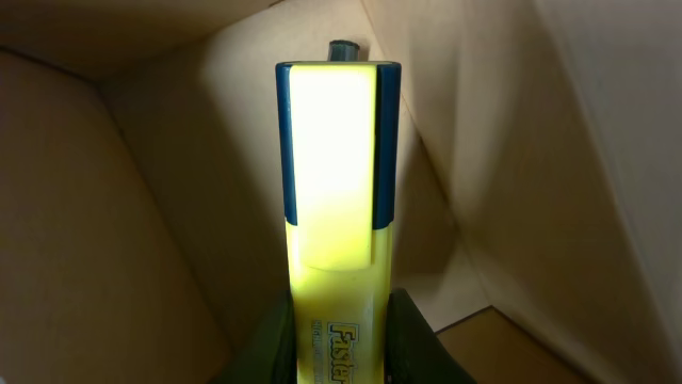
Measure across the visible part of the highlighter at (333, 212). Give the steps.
Real size ≈ 2.2 cm
Opposite edges: (285, 212), (393, 212)
Size in pixels = 393 − 285 = 108 px
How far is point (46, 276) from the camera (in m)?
0.092
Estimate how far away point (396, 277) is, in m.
0.176
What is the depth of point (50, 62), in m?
0.127
